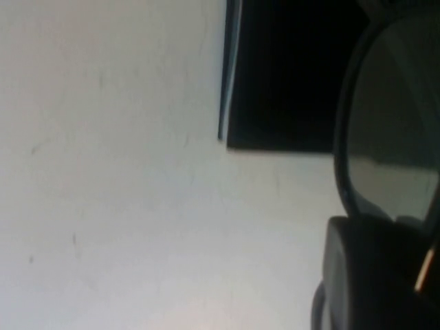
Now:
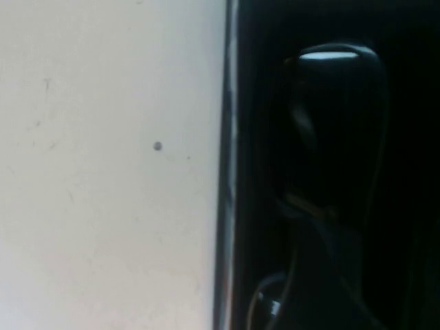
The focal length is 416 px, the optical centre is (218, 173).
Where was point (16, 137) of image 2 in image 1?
out of view
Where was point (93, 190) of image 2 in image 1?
out of view
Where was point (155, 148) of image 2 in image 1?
out of view
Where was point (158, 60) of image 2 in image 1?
out of view
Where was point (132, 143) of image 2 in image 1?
out of view
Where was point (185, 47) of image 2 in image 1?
out of view
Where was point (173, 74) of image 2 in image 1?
out of view
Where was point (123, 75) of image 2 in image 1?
out of view
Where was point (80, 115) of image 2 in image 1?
out of view
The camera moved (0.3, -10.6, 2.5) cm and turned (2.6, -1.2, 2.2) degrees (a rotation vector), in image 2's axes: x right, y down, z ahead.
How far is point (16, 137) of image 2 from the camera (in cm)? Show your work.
In image 1: out of view, so can't triangulate
Estimated depth ≈ 16.4 cm
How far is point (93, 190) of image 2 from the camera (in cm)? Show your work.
In image 1: out of view, so can't triangulate
Estimated depth ≈ 17.0 cm
